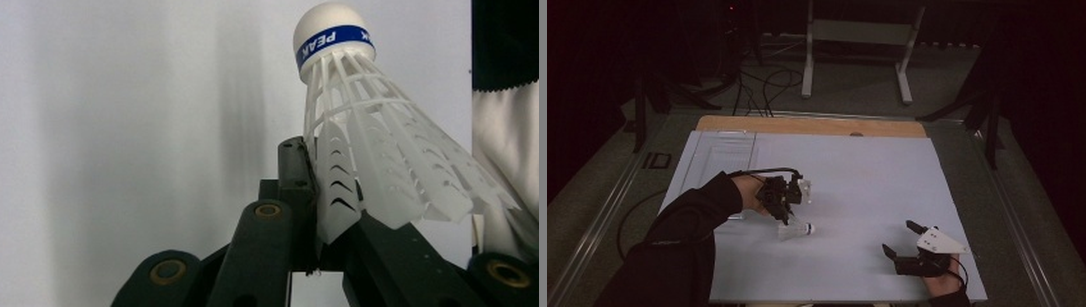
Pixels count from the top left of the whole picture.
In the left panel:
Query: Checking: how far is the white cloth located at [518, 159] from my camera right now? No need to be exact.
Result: Depth: 24 cm.
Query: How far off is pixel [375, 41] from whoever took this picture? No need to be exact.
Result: Somewhere near 20 cm.
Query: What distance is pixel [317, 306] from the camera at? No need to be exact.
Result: Depth: 21 cm.
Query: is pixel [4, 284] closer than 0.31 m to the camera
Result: Yes.
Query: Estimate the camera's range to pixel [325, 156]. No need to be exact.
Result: 8 cm.
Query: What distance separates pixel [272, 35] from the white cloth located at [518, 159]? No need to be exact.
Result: The distance is about 22 cm.
